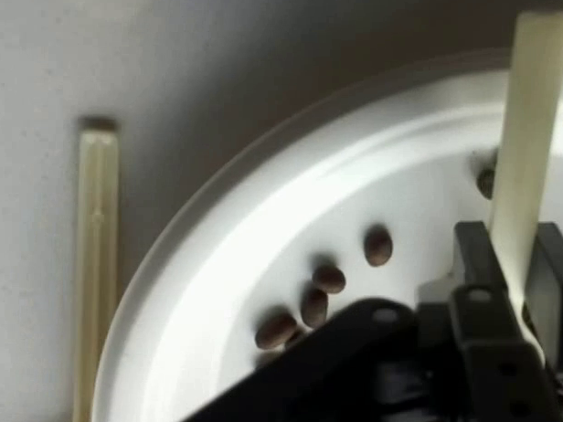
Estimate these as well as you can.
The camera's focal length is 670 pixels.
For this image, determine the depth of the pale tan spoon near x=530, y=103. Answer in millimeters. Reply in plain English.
The distance from the camera to the pale tan spoon near x=530, y=103 is 130 mm.
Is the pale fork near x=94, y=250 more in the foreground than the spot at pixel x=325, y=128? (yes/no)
no
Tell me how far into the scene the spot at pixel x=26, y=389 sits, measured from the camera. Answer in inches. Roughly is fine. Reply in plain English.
The range from the camera to the spot at pixel x=26, y=389 is 8 in.
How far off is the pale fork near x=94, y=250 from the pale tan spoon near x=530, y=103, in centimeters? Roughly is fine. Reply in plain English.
As the crow flies, the pale tan spoon near x=530, y=103 to the pale fork near x=94, y=250 is 12 cm.
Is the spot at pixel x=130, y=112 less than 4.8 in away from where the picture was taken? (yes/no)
no
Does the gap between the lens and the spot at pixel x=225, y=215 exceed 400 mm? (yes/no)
no
